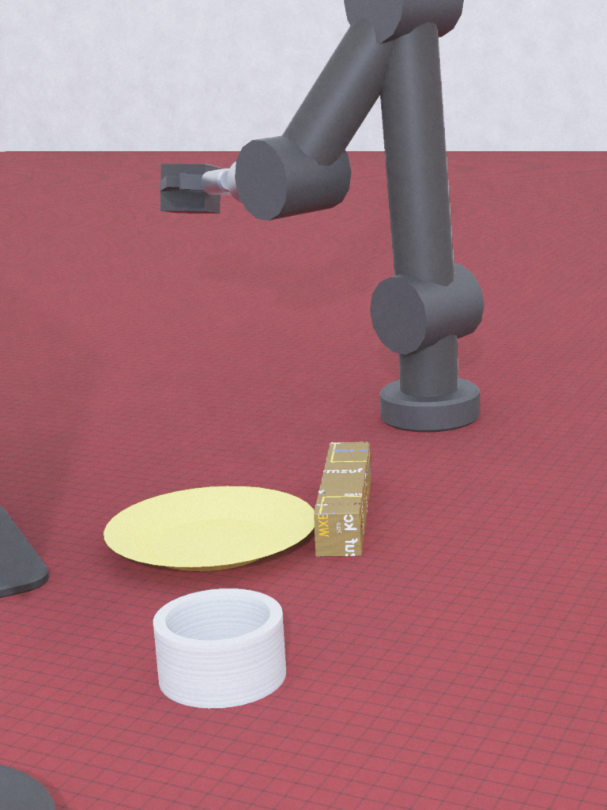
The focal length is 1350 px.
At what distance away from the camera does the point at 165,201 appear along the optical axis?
5.807 ft

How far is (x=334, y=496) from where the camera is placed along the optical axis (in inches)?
47.80

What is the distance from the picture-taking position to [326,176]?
1.459m

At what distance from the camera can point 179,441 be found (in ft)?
4.987

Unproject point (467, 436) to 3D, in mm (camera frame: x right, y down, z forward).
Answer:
(180, 34, 1483)

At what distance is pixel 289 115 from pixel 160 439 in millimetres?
2859

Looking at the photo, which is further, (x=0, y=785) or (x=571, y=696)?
(x=571, y=696)

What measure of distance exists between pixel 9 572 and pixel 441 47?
3093 millimetres

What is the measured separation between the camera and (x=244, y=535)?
1235 millimetres

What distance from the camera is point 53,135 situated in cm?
464.8

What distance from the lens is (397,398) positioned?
1.513 m

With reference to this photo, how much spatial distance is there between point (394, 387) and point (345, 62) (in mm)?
369

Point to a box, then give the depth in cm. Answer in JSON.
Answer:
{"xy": [343, 500], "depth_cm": 120.3}

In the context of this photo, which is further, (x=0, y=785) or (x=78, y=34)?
(x=78, y=34)

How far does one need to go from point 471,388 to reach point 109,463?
41.4 centimetres

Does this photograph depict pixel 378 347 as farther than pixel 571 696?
Yes

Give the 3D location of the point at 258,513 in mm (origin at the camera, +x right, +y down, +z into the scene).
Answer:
(-42, 102, 1272)

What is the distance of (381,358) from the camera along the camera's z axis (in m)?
1.813
